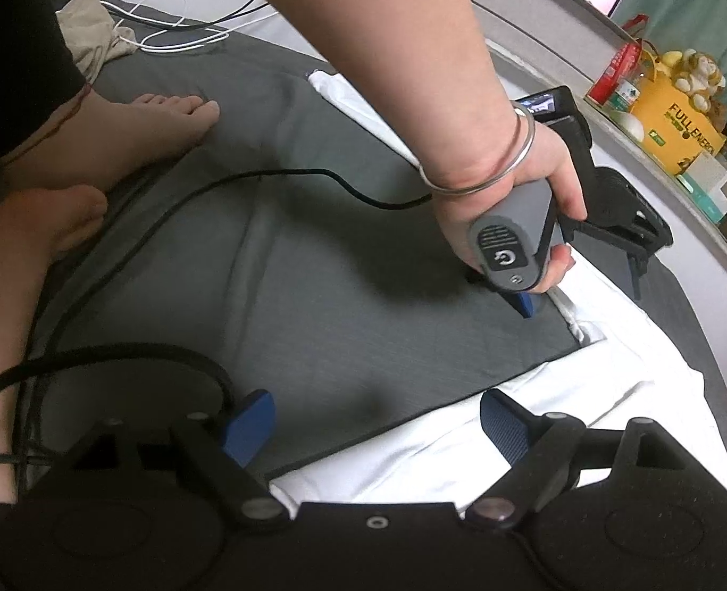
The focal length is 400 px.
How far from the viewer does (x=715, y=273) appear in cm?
74.8

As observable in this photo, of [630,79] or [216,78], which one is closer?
[216,78]

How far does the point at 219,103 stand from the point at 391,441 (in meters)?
0.36

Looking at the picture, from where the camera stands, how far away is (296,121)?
1.243 feet

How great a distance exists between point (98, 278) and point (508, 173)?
23.5cm

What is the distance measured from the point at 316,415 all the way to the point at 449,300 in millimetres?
149

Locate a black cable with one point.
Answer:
(161,223)

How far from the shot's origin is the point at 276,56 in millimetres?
479

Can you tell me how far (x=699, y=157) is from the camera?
0.83 meters

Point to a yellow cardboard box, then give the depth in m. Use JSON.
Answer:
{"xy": [679, 125], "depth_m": 0.799}

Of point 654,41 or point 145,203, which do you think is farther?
point 654,41

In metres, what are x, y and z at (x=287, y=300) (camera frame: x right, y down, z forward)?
(-0.048, 0.003, 0.246)

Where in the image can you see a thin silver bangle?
[500, 176]

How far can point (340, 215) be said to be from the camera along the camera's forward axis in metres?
0.32

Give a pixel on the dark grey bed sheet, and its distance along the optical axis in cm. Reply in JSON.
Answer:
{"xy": [275, 274], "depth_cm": 25.4}

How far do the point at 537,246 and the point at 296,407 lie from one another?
0.15 m

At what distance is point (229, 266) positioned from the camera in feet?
0.80

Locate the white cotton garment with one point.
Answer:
(557, 402)

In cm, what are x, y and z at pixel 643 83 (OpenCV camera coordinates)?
(80.7, -62.5, 81.1)

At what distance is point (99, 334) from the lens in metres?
0.18

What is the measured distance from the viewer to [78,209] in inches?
7.33

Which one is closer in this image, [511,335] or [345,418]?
[345,418]
